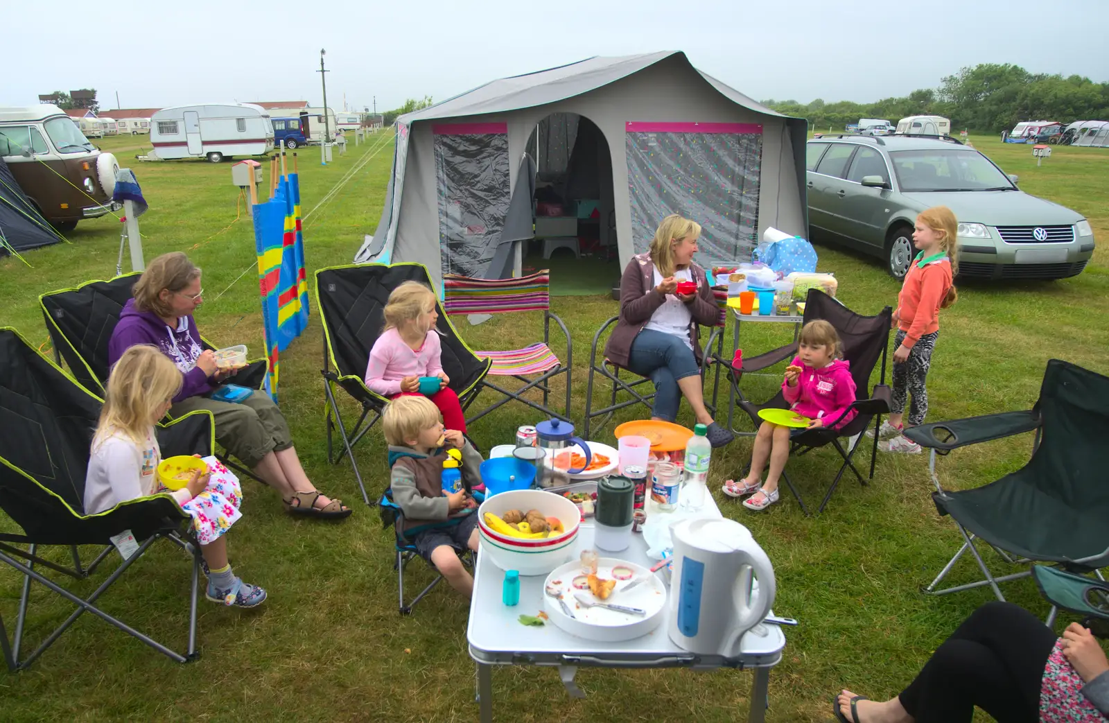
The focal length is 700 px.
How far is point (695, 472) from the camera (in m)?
2.273
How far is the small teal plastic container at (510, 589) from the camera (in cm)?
173.0
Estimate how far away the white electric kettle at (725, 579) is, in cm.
154.0
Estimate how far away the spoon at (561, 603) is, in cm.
173.6
